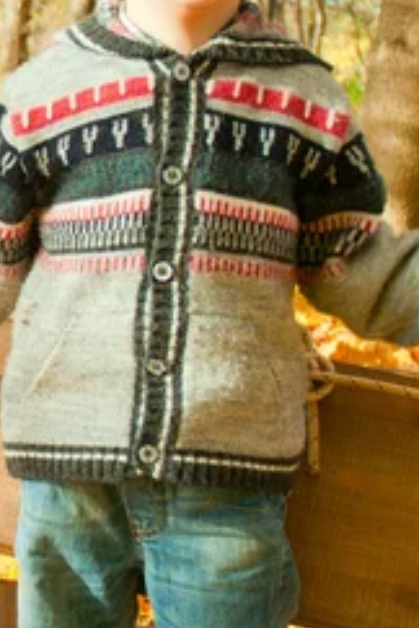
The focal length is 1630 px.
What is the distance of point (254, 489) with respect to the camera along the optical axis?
7.59 feet

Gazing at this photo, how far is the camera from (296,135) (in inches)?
91.8

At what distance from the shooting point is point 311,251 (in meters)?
2.44

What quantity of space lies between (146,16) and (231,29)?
0.12 meters

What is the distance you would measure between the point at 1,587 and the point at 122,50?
1.29 meters

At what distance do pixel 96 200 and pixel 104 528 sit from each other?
482 mm

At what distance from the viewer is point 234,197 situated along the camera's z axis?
2300 mm

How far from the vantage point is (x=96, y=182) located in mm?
2331

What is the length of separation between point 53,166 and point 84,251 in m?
0.14

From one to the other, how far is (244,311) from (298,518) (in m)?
0.45

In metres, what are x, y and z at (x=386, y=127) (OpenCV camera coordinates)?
(0.62, -0.66, 5.86)

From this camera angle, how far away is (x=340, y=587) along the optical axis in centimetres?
258

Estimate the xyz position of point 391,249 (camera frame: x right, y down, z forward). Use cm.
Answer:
(27, -9, 243)

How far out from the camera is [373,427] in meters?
2.59

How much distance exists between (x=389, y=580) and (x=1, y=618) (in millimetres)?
969

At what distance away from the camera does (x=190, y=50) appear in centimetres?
235

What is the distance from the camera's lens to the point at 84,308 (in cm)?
232

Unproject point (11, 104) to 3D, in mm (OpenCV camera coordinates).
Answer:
(-289, -306, 2383)
